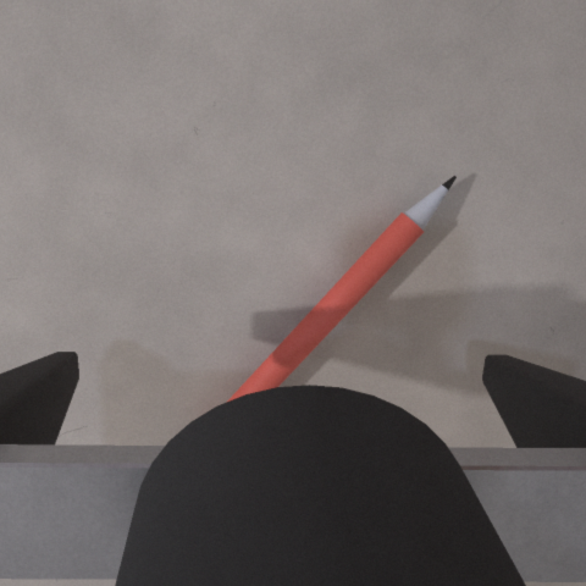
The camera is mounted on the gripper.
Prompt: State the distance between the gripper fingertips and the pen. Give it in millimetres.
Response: It measures 36 millimeters.

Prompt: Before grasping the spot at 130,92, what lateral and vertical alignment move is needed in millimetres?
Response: Slide 41 millimeters left and 66 millimeters up.

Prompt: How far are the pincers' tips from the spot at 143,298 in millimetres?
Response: Estimated at 53 millimeters.

